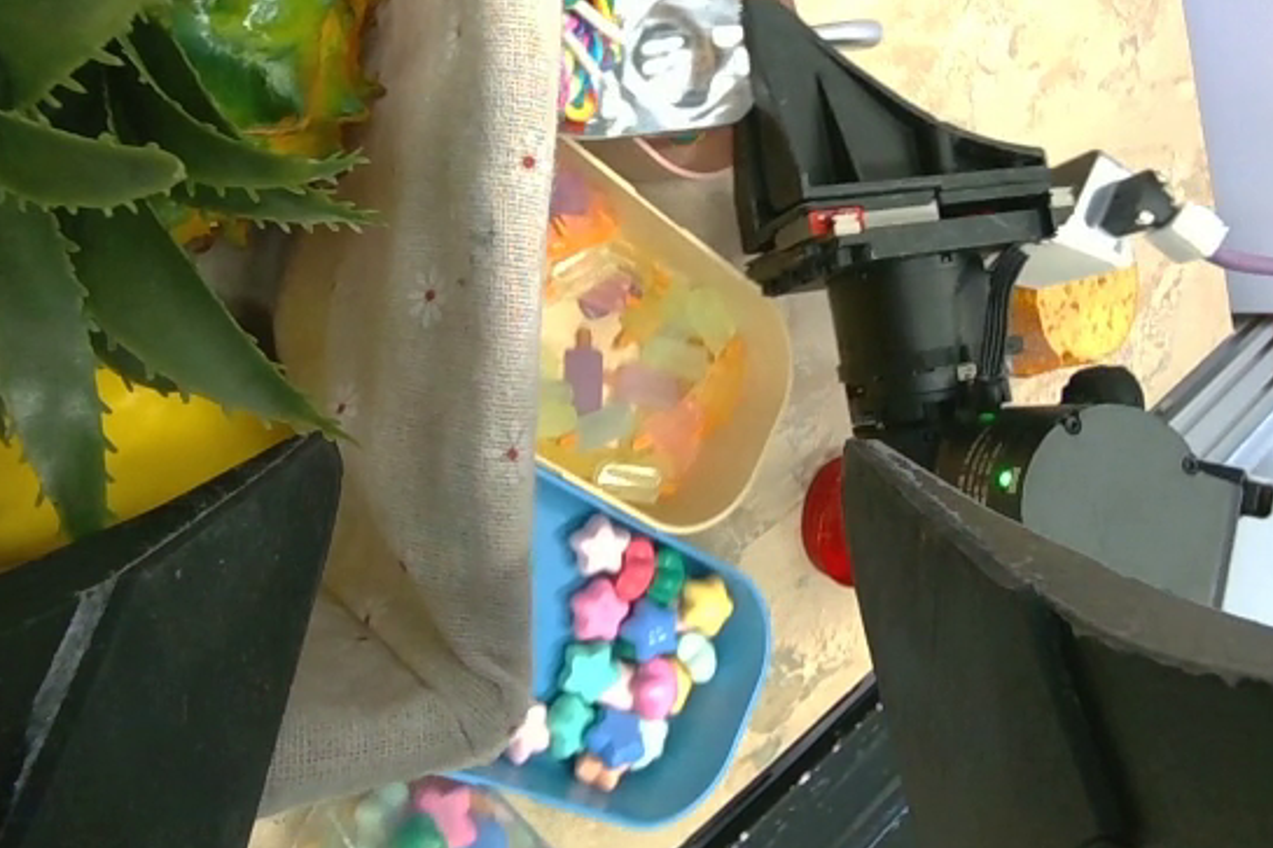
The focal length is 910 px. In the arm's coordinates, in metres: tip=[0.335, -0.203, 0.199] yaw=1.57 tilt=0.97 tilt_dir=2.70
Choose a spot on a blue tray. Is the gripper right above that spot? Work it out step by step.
Blue tray: at (655, 795)
Going straight down, the gripper lands at: (315, 381)
Offset right in the image ≈ 0.131 m
Offset up in the image ≈ -0.170 m
Image right, in the arm's axes = (cos(yaw), sin(yaw)) = (cos(1.57), sin(1.57)) = (0.001, 1.000)
Image up, in the arm's axes = (-sin(yaw), cos(yaw)) = (-1.000, 0.001)
Move = offset right × image right + offset up × image up = 0.131 × (0.001, 1.000) + (-0.170) × (-1.000, 0.001) = (0.170, 0.131) m
Target = tip + move = (0.335, -0.203) + (0.170, 0.131) = (0.505, -0.072) m
Length of the move = √(0.170² + 0.131²) = 0.215 m
Lined up (within 0.02 m)? 0.215 ≥ 0.02, so no
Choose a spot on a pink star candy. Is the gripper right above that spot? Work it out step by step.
Pink star candy: at (599, 608)
Going straight down, the gripper lands at: (315, 381)
Offset right in the image ≈ 0.106 m
Offset up in the image ≈ -0.091 m
Image right, in the arm's axes = (cos(yaw), sin(yaw)) = (cos(1.57), sin(1.57)) = (0.001, 1.000)
Image up, in the arm's axes = (-sin(yaw), cos(yaw)) = (-1.000, 0.001)
Move = offset right × image right + offset up × image up = 0.106 × (0.001, 1.000) + (-0.091) × (-1.000, 0.001) = (0.091, 0.106) m
Target = tip + move = (0.335, -0.203) + (0.091, 0.106) = (0.426, -0.097) m
Length of the move = √(0.091² + 0.106²) = 0.140 m
Lined up (within 0.02 m)? 0.140 ≥ 0.02, so no
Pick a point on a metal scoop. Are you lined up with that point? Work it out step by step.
Metal scoop: at (680, 78)
Going straight down, the gripper lands at: (315, 381)
Offset right in the image ≈ 0.102 m
Offset up in the image ≈ 0.101 m
Image right, in the arm's axes = (cos(yaw), sin(yaw)) = (cos(1.57), sin(1.57)) = (0.001, 1.000)
Image up, in the arm's axes = (-sin(yaw), cos(yaw)) = (-1.000, 0.001)
Move = offset right × image right + offset up × image up = 0.102 × (0.001, 1.000) + 0.101 × (-1.000, 0.001) = (-0.101, 0.102) m
Target = tip + move = (0.335, -0.203) + (-0.101, 0.102) = (0.234, -0.101) m
Length of the move = √((-0.101)² + 0.102²) = 0.144 m
Lined up (within 0.02 m)? 0.144 ≥ 0.02, so no
